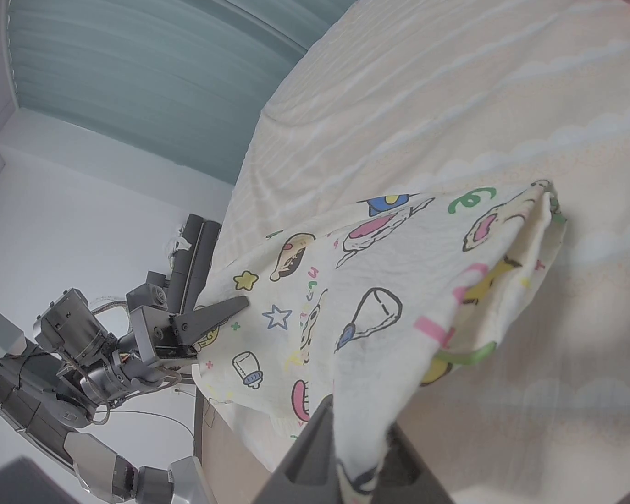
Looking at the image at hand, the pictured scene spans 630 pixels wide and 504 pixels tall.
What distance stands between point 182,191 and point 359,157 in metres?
2.378

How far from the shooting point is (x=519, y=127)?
0.124m

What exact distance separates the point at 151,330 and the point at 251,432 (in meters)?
0.247

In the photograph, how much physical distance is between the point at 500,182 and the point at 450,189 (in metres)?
0.040

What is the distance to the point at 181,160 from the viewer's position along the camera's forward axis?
7.001 ft

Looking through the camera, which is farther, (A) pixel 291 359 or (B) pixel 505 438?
(A) pixel 291 359

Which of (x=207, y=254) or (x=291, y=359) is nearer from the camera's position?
(x=291, y=359)

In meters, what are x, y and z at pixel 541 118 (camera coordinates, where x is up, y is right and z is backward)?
(0.100, 0.155, -0.110)

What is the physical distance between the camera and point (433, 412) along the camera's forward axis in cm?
11.0

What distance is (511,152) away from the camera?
12.6cm

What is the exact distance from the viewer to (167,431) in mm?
1776

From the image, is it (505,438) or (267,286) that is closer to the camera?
(505,438)

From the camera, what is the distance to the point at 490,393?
0.285ft

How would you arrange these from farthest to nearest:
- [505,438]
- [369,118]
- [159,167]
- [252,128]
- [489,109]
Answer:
[159,167] > [252,128] > [369,118] > [489,109] > [505,438]

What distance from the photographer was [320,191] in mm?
342

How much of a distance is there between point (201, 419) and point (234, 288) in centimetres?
274.2

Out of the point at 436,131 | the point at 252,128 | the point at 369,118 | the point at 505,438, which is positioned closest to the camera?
the point at 505,438

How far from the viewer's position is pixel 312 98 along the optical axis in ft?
1.773

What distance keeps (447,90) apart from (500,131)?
3.70 inches

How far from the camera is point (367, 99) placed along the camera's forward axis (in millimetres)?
321

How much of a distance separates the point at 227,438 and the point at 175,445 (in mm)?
913

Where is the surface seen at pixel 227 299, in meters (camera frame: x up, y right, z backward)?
(-0.043, -0.082, -0.212)

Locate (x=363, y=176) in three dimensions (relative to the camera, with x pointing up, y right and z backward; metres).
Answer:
(0.087, 0.054, -0.263)
